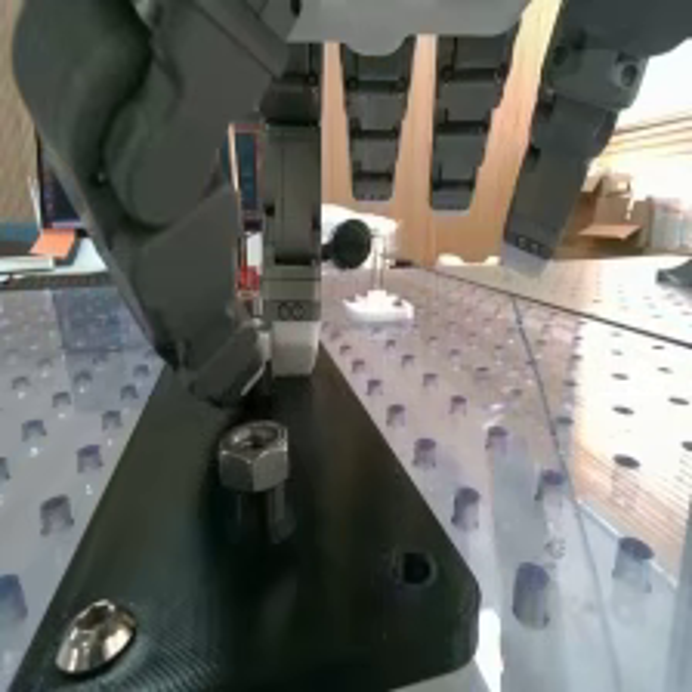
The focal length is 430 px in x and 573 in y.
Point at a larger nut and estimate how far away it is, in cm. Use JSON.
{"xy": [254, 458], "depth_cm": 7.6}
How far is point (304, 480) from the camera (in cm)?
9.8
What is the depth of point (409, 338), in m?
0.233
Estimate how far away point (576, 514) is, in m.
0.097
